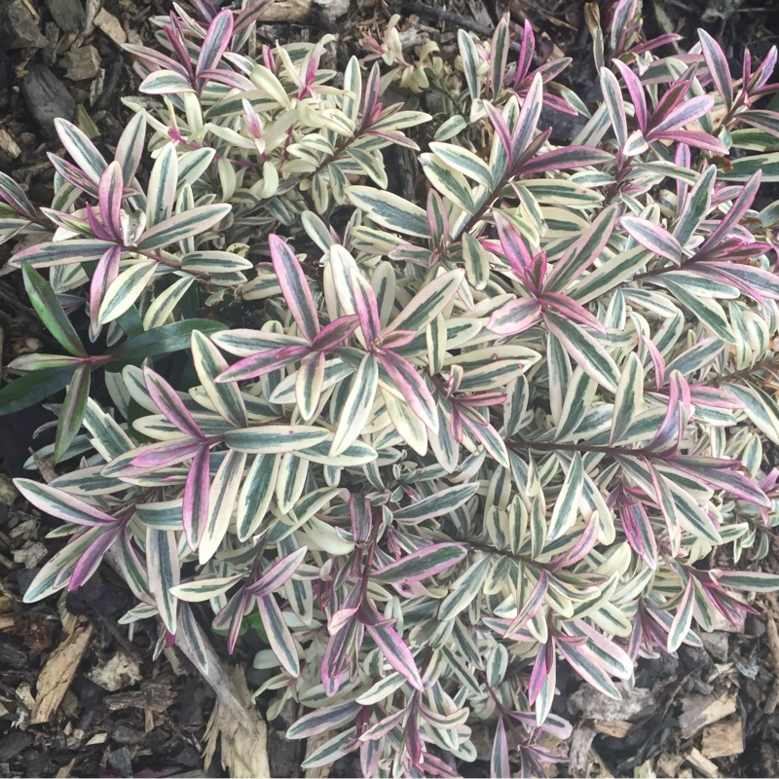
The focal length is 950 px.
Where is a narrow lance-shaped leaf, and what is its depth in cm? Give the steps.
Location: (294, 287)
Edges: (274, 235), (314, 338)
Apparent span = √((314 - 274)² + (338 - 235)²) = 110 px
Real span ≈ 3.9 cm
Depth = focal length × real span / apparent span = 950 × 3.9 / 110 = 33.7 cm
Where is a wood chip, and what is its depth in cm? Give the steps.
Location: (60, 670)
Edges: (35, 723), (85, 619)
Apparent span = √((85 - 35)² + (723 - 619)²) = 115 px
Real span ≈ 5.7 cm
Depth = focal length × real span / apparent span = 950 × 5.7 / 115 = 47.1 cm
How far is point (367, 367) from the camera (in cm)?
33.7
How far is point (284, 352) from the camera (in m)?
0.334
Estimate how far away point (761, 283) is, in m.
0.380
